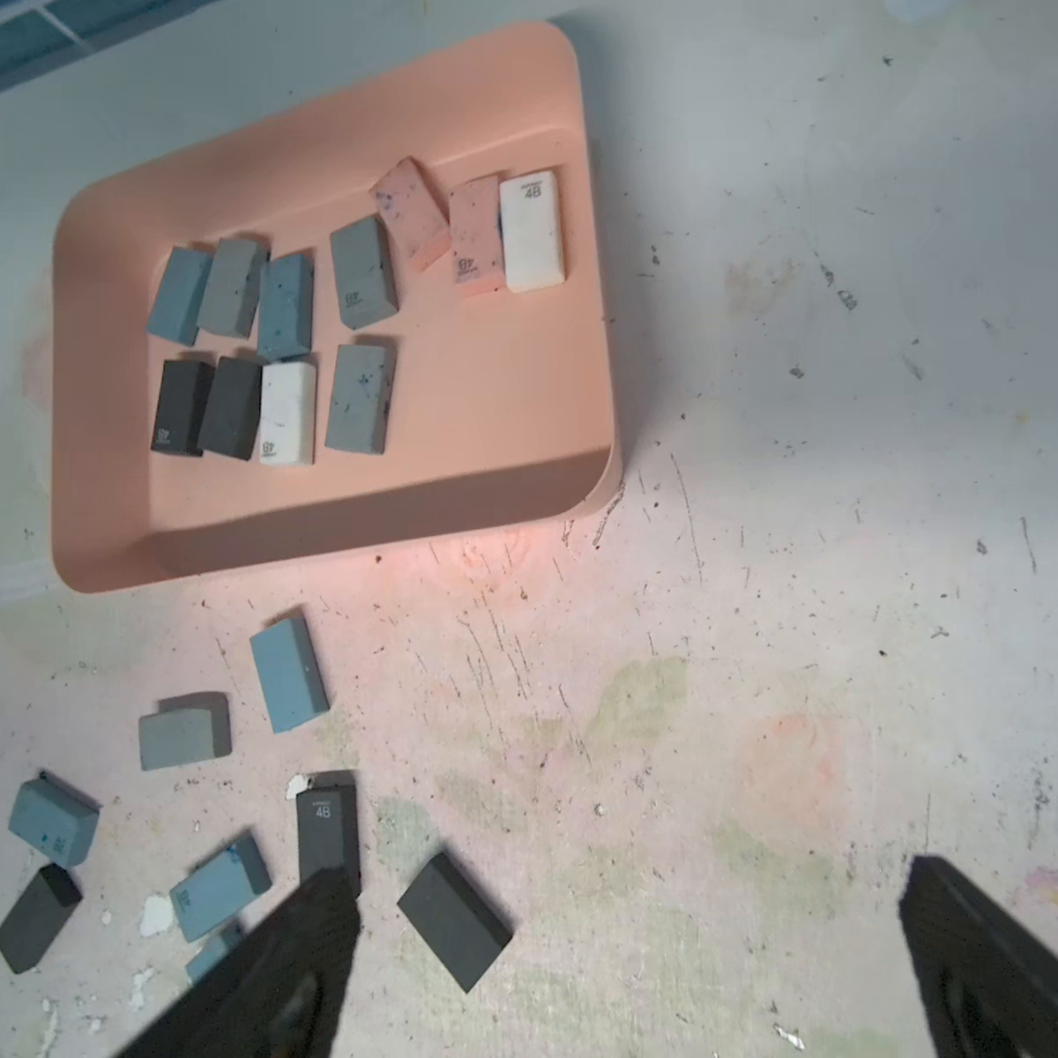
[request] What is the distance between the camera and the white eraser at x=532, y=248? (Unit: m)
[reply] 0.264 meters.
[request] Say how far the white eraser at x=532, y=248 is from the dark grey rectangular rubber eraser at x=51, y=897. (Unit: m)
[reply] 0.383 meters.
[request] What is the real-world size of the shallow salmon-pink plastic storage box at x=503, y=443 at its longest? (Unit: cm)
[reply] 27.3 centimeters.
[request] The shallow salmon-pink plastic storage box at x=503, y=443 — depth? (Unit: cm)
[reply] 26.8 centimeters.
